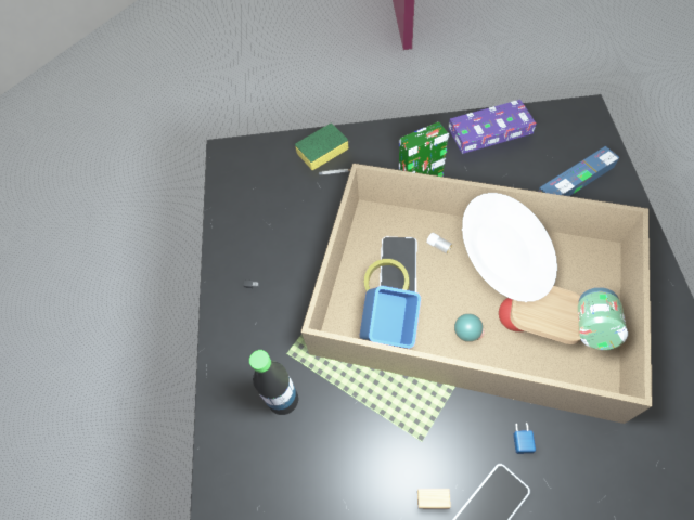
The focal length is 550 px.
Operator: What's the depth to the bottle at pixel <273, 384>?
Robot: 0.92m
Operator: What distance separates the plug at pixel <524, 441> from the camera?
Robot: 0.98m
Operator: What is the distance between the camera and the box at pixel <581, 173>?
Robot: 1.24m
